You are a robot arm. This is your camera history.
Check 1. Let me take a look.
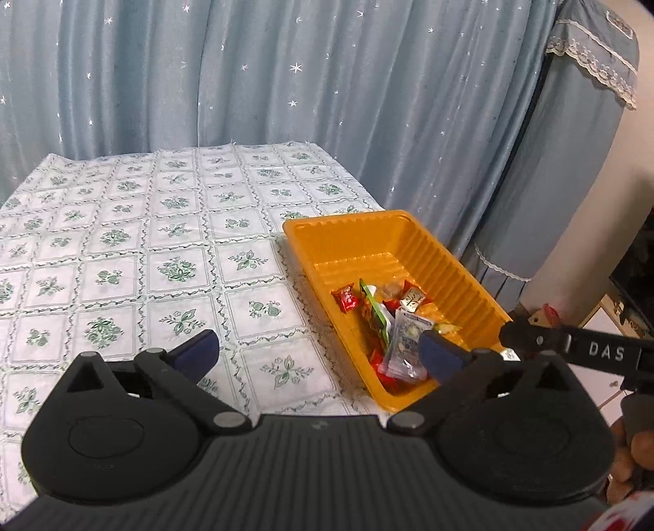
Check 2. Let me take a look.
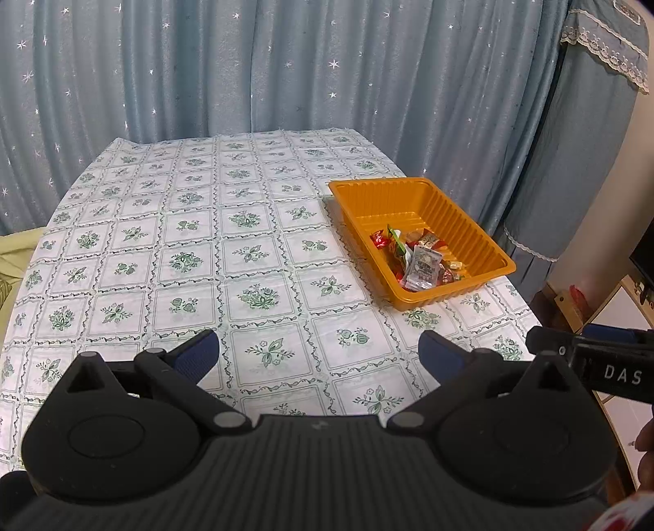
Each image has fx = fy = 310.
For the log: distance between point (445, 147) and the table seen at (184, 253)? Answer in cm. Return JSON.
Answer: {"result_cm": 116.1}
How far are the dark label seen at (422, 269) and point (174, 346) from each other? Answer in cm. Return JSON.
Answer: {"result_cm": 33.3}
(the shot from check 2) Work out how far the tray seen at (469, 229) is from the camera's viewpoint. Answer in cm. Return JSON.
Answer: {"result_cm": 46.3}
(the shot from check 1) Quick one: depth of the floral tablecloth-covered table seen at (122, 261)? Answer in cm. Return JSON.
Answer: {"result_cm": 36.7}
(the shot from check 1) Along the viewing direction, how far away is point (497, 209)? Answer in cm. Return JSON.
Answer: {"result_cm": 117.1}
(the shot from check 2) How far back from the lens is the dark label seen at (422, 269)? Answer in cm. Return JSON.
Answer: {"result_cm": 39.6}
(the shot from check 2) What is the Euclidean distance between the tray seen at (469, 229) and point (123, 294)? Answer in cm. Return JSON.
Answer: {"result_cm": 54.6}
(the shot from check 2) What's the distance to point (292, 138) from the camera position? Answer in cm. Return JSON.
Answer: {"result_cm": 81.3}
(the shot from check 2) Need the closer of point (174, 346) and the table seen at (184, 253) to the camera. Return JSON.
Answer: {"result": "point (174, 346)"}
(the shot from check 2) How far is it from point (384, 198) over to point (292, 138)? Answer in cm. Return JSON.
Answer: {"result_cm": 39.8}
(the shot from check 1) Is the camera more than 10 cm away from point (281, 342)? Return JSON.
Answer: {"result": true}
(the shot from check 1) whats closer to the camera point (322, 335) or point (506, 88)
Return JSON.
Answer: {"result": "point (322, 335)"}
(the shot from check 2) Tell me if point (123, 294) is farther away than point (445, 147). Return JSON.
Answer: {"result": false}
